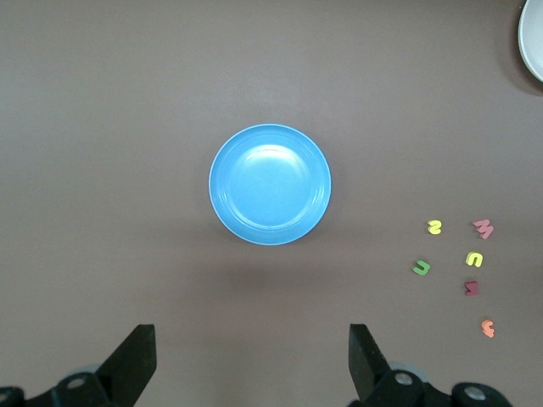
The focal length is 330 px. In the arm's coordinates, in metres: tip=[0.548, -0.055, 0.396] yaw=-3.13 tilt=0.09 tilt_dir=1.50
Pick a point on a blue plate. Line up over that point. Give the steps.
Blue plate: at (270, 181)
Spot straight below the gripper: (269, 202)
Offset right in the picture ≈ 0.001 m
Offset up in the picture ≈ 0.034 m
Picture right, in the arm's axes = (cos(yaw), sin(yaw)) = (cos(-3.13), sin(-3.13)) = (-1.000, -0.012)
Picture up, in the arm's axes = (-sin(yaw), cos(yaw)) = (0.012, -1.000)
Move = offset right * picture right + offset up * picture up = 0.001 * (-1.000, -0.012) + 0.034 * (0.012, -1.000) = (-0.001, -0.034) m
New position = tip + move = (0.548, -0.055) + (-0.001, -0.034) = (0.547, -0.089) m
Distance to move = sqrt((-0.001)^2 + (-0.034)^2) = 0.034 m
Lined up to begin with (within 0.02 m)? 0.034 >= 0.02, so no
